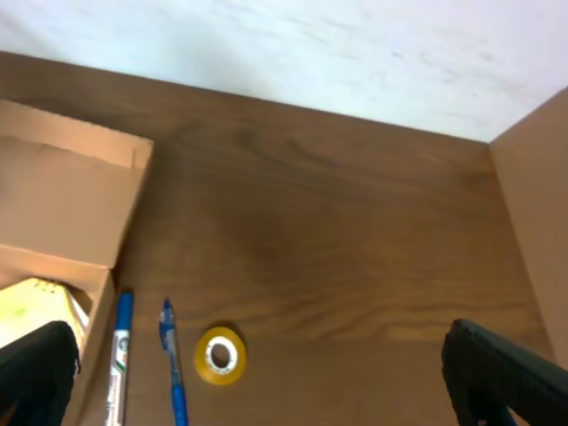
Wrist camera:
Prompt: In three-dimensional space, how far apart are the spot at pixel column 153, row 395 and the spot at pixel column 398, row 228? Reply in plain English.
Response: Straight-line distance, the spot at pixel column 153, row 395 to the spot at pixel column 398, row 228: 15.4 inches.

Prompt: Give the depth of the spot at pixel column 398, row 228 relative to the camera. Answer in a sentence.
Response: Looking through the camera, the spot at pixel column 398, row 228 is about 22.5 inches away.

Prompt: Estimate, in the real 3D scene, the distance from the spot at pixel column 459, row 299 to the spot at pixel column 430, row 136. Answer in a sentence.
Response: Going straight from the spot at pixel column 459, row 299 to the spot at pixel column 430, row 136 covers 11.2 inches.

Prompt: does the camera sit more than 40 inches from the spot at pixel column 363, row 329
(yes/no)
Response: No.

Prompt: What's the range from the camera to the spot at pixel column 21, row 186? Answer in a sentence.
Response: Seen from the camera, the spot at pixel column 21, row 186 lies at a depth of 13.5 inches.

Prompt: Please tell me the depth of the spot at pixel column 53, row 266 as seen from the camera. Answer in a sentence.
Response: The spot at pixel column 53, row 266 appears at a camera distance of 13.0 inches.

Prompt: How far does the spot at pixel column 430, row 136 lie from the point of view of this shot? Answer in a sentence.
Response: Seen from the camera, the spot at pixel column 430, row 136 lies at a depth of 26.9 inches.

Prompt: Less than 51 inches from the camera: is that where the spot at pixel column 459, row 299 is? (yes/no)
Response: Yes.

